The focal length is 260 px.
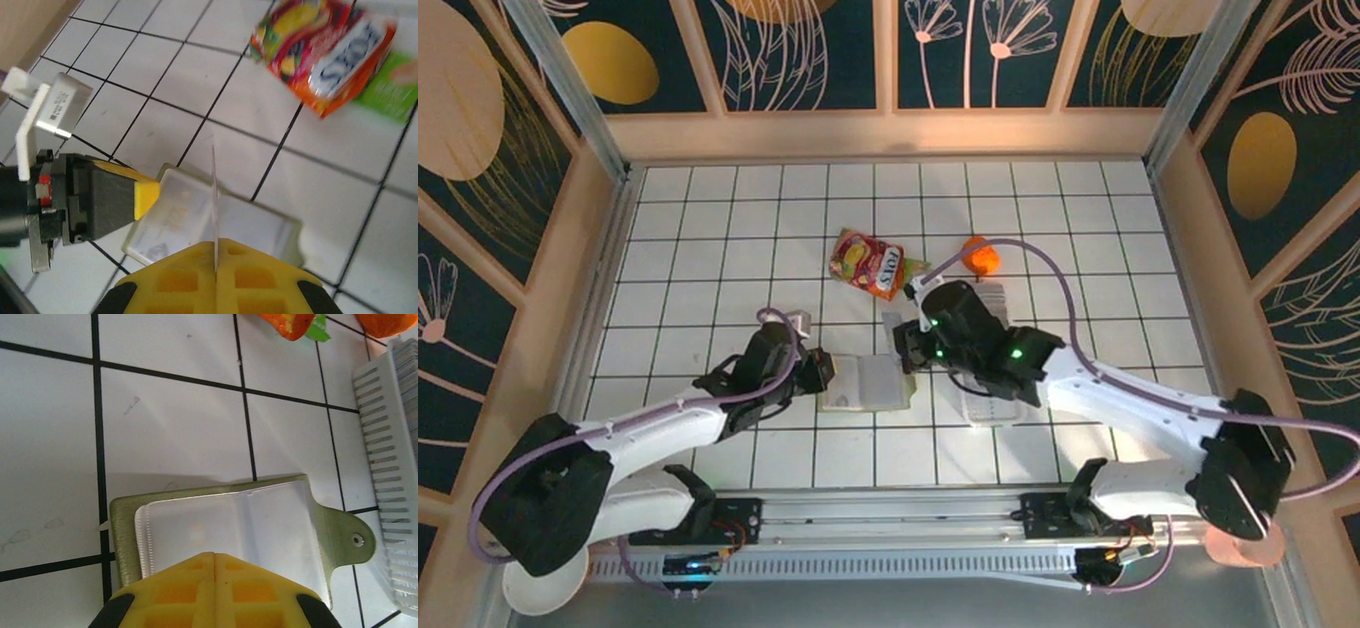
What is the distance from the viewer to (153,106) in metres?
0.356

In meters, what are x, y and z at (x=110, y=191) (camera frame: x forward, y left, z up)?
(0.200, 0.077, -0.025)

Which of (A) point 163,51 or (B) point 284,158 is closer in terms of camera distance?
(B) point 284,158

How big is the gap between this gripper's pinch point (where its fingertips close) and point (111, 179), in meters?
0.133

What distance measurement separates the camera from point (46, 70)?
1.561ft

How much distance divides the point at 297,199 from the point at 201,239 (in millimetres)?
102

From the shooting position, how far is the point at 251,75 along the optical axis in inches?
12.59

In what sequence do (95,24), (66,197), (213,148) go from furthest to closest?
(95,24)
(213,148)
(66,197)

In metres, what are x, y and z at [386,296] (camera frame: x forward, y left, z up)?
(0.203, -0.141, -0.109)

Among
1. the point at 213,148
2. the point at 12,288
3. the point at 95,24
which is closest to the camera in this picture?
the point at 213,148

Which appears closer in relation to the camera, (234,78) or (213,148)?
(213,148)

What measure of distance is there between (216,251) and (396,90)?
25.7cm

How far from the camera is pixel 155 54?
39.1 centimetres

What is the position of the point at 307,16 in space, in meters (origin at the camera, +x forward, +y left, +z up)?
(0.272, -0.105, 0.152)

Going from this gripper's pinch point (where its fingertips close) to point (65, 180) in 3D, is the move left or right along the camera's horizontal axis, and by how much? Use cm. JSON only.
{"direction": "left", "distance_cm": 9.6}

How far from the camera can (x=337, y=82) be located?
242 millimetres

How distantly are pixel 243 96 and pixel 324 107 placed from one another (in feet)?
0.323

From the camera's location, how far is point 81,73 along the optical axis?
436mm

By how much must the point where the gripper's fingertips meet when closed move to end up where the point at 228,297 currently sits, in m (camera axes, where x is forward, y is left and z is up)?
(-0.036, -0.002, 0.004)

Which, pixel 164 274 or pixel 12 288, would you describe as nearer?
pixel 164 274

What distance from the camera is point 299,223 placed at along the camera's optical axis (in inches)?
9.55

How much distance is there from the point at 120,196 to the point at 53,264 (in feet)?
0.644

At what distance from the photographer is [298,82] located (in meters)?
0.259

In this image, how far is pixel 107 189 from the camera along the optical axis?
19.9 centimetres

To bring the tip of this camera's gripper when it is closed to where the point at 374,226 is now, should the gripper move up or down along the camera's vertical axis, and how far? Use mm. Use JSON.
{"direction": "down", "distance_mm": 23}

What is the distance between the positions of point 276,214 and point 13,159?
0.421m

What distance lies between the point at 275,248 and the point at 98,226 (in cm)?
15.4
